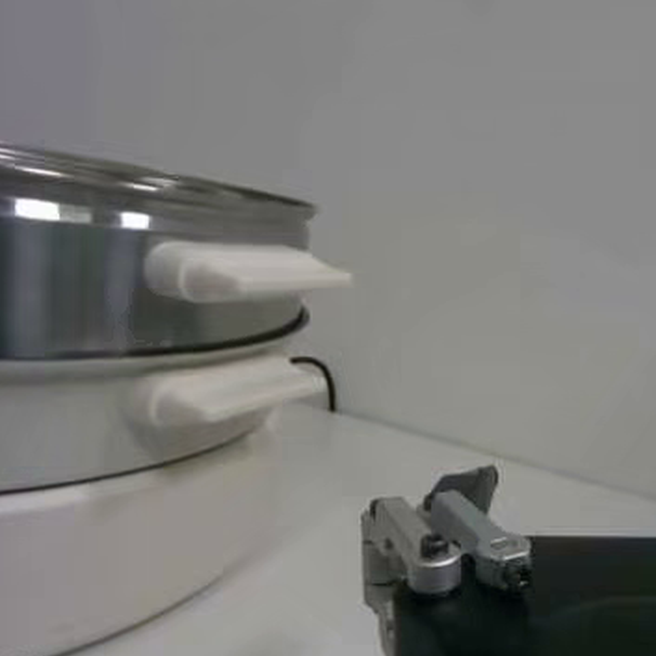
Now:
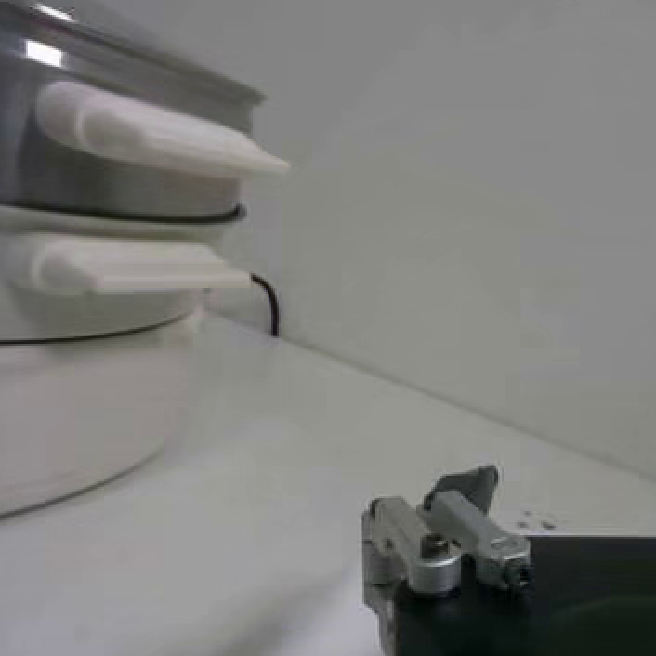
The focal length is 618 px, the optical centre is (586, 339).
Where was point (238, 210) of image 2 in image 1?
[303, 314]
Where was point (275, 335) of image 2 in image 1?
[333, 410]
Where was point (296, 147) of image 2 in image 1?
[336, 232]
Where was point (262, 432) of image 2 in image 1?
[337, 512]
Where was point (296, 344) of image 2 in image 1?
[353, 417]
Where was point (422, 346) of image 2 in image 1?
[472, 407]
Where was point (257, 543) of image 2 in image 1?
[352, 627]
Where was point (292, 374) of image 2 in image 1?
[354, 448]
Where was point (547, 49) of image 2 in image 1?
[563, 116]
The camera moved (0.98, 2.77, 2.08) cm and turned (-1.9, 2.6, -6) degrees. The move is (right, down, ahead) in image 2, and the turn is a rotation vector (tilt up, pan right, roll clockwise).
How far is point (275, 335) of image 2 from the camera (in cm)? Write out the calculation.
In image 1: (333, 410)
Lens distortion: small
Without the rotation = (333, 410) rotated by (1.9, -2.6, 6) degrees = (295, 362)
Disparity in y = 362 − 335 = 27 px
Pixels from centre = 362 − 339 = 23 px
Depth = (focal length × move down − pixels from centre × move ahead) ÷ disparity = (618 × 2.77 − 23 × 2.08) ÷ 27 = (1711.86 − 47.84) ÷ 27 = 1664.02 ÷ 27 = 61.6 cm
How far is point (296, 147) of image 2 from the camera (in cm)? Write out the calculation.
In image 1: (336, 232)
Lens distortion: small
Without the rotation = (336, 232) rotated by (1.9, -2.6, 6) degrees = (315, 181)
Disparity in y = 181 − 147 = 34 px
Pixels from centre = 181 − 339 = -158 px
Depth = (focal length × move down − pixels from centre × move ahead) ÷ disparity = (618 × 2.77 − (-158) × 2.08) ÷ 34 = (1711.86 − (-328.64)) ÷ 34 = 2040.5 ÷ 34 = 60.0 cm
